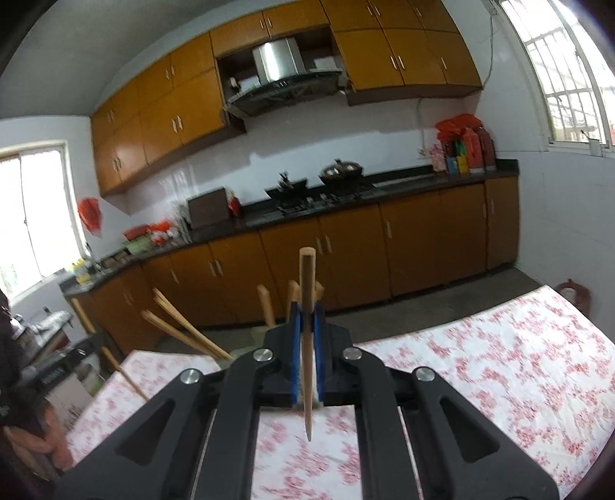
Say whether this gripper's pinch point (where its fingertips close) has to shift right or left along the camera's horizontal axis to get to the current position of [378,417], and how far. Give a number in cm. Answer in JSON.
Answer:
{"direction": "right", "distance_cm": 1.8}

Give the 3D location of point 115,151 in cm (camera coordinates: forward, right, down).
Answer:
(154.5, -181.3, -94.5)

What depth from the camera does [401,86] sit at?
4.188 feet

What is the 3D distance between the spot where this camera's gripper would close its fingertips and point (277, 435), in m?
0.305

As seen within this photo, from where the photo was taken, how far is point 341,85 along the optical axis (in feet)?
4.791

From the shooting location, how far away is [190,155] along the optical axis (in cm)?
188.6

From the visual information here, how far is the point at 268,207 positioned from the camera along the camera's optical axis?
194.3cm

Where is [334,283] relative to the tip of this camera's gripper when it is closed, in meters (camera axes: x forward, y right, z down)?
(1.417, 0.186, 0.175)

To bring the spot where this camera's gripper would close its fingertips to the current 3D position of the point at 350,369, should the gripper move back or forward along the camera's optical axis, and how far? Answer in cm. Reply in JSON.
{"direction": "back", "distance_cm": 5.5}

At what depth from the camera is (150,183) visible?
202.5 cm

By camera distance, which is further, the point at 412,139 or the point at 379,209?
the point at 412,139

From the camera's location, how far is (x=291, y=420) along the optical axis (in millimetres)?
314

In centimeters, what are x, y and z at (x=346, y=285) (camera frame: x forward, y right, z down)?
(154.8, 26.3, 23.1)

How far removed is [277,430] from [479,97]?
2364mm

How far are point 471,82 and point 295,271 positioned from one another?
203.8cm

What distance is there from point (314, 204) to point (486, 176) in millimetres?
1235

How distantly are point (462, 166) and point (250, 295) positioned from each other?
75.77 inches

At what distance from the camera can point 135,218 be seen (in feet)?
7.092

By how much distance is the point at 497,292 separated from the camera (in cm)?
124.7

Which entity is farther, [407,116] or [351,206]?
[407,116]

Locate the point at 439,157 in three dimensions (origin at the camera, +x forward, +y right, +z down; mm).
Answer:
(1615, 1100, -775)

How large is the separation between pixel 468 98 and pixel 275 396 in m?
2.422

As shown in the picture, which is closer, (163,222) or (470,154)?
(470,154)

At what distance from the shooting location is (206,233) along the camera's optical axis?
66.35 inches

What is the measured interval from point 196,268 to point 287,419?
1499 mm
